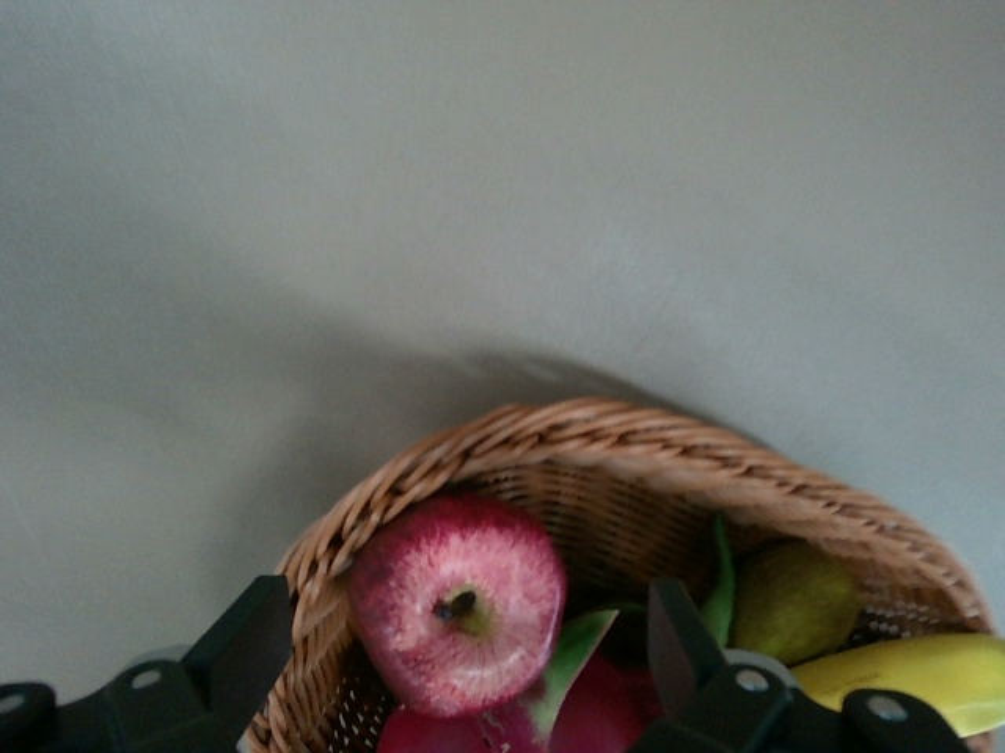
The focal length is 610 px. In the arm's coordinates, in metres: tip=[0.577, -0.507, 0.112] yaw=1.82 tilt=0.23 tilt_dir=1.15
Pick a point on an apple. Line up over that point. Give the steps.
Apple: at (459, 581)
Going straight down, the gripper lands at: (459, 566)
Gap right in the image ≈ 0.000 m
Gap up in the image ≈ -0.005 m
Image right, in the arm's axes = (cos(yaw), sin(yaw)) = (cos(1.82), sin(1.82)) = (-0.247, 0.969)
Image up, in the arm's axes = (-sin(yaw), cos(yaw)) = (-0.969, -0.247)
Move = gap right * image right + gap up * image up = 0.000 * (-0.247, 0.969) + (-0.005) * (-0.969, -0.247) = (0.005, 0.001) m
Goal = tip + move = (0.577, -0.507) + (0.005, 0.001) = (0.582, -0.506) m
Length of the move = sqrt(0.005^2 + 0.001^2) = 0.005 m
Already lined up (within 0.02 m)? 0.005 < 0.02, so yes
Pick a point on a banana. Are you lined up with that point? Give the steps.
Banana: at (953, 670)
Going straight down, the gripper lands at: (459, 566)
Gap right in the image ≈ 0.194 m
Gap up in the image ≈ -0.070 m
Image right, in the arm's axes = (cos(yaw), sin(yaw)) = (cos(1.82), sin(1.82)) = (-0.247, 0.969)
Image up, in the arm's axes = (-sin(yaw), cos(yaw)) = (-0.969, -0.247)
Move = gap right * image right + gap up * image up = 0.194 * (-0.247, 0.969) + (-0.070) * (-0.969, -0.247) = (0.020, 0.205) m
Goal = tip + move = (0.577, -0.507) + (0.020, 0.205) = (0.597, -0.302) m
Length of the move = sqrt(0.020^2 + 0.205^2) = 0.206 m
Lined up (within 0.02 m)? 0.206 >= 0.02, so no
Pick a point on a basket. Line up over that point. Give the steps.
Basket: at (625, 482)
Going straight down, the gripper lands at: (459, 566)
Gap right in the image ≈ 0.086 m
Gap up in the image ≈ -0.012 m (as if seen from straight overhead; perspective puts the point's pixel above the landing spot)
Image right, in the arm's axes = (cos(yaw), sin(yaw)) = (cos(1.82), sin(1.82)) = (-0.247, 0.969)
Image up, in the arm's axes = (-sin(yaw), cos(yaw)) = (-0.969, -0.247)
Move = gap right * image right + gap up * image up = 0.086 * (-0.247, 0.969) + (-0.012) * (-0.969, -0.247) = (-0.010, 0.086) m
Goal = tip + move = (0.577, -0.507) + (-0.010, 0.086) = (0.567, -0.421) m
Length of the move = sqrt((-0.010)^2 + 0.086^2) = 0.087 m
Already lined up (within 0.02 m)? 0.087 >= 0.02, so no
